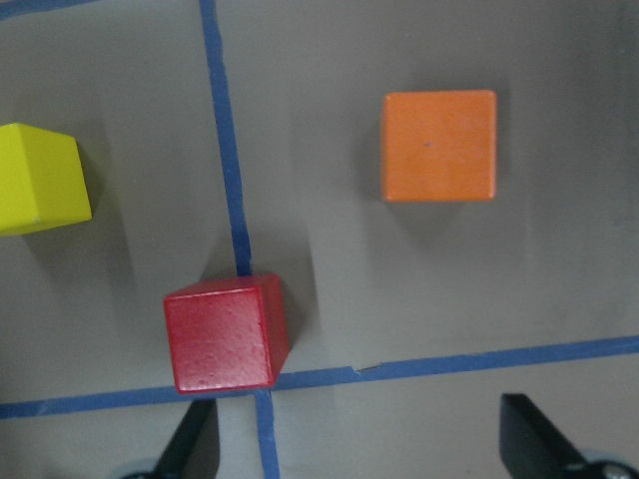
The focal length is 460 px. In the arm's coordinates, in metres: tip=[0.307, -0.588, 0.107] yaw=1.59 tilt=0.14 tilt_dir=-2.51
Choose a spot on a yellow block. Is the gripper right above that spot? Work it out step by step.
Yellow block: at (43, 190)
Spot straight below the gripper: (358, 339)
Offset right in the image ≈ -0.155 m
Offset up in the image ≈ 0.087 m
Image right, in the arm's axes = (cos(yaw), sin(yaw)) = (cos(1.59), sin(1.59)) = (-0.019, 1.000)
Image up, in the arm's axes = (-sin(yaw), cos(yaw)) = (-1.000, -0.019)
Move = offset right · image right + offset up · image up = -0.155 · (-0.019, 1.000) + 0.087 · (-1.000, -0.019) = (-0.084, -0.157) m
Goal = tip + move = (0.307, -0.588) + (-0.084, -0.157) = (0.223, -0.745) m
Length of the move = √((-0.084)² + (-0.157)²) = 0.178 m
Lined up (within 0.02 m)? 0.178 ≥ 0.02, so no
